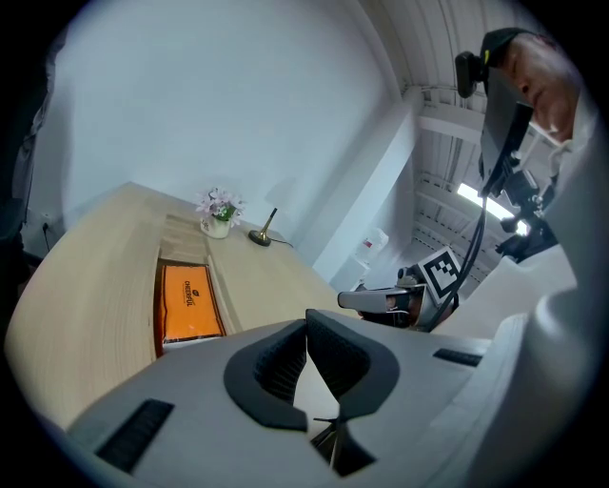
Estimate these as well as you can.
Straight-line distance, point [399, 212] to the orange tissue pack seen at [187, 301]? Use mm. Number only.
3109
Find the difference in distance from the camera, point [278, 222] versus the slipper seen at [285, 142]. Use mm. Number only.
Can't see any slipper
